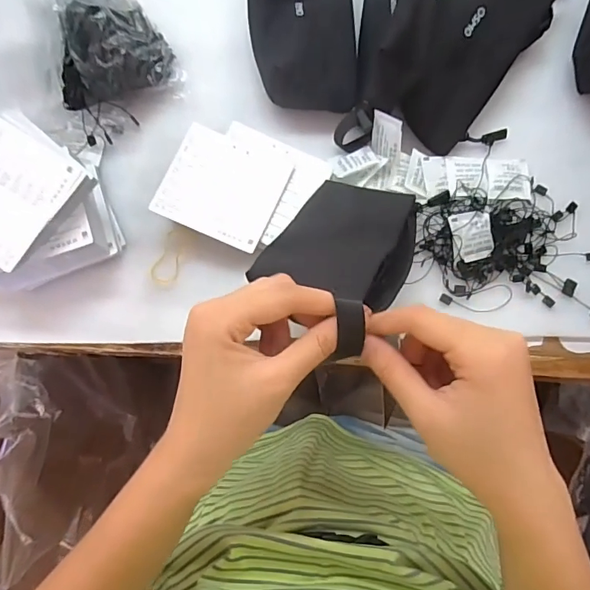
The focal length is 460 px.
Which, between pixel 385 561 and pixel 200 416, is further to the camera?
pixel 385 561

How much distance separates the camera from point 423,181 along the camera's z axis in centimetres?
42.7

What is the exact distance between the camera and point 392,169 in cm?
42.7

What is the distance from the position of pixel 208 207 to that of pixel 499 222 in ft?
0.85

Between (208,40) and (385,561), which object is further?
(208,40)

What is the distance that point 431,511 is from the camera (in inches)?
14.60

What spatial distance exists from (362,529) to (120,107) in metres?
0.42

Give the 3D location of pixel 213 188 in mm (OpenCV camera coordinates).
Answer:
(-71, -92, 418)

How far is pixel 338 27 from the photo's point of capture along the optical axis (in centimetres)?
44.2

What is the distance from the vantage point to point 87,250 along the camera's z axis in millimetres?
407

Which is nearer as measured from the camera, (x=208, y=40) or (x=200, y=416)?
(x=200, y=416)

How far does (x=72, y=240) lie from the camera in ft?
1.29

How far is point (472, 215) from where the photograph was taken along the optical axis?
1.321 ft

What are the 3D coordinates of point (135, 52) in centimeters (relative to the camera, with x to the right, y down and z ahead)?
(-14.2, -21.5, 44.0)

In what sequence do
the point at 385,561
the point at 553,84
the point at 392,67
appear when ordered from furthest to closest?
the point at 553,84, the point at 392,67, the point at 385,561

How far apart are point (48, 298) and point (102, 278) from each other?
2.22 inches

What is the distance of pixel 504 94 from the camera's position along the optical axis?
1.490 feet

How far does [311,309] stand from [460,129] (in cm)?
29.5

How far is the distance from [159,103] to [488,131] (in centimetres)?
31.4

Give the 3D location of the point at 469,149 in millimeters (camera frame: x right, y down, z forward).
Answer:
(164, -134, 440)

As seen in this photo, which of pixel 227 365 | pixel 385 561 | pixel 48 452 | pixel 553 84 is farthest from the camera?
pixel 48 452

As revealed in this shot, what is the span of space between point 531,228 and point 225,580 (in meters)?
0.38

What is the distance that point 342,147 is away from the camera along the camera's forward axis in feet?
1.45
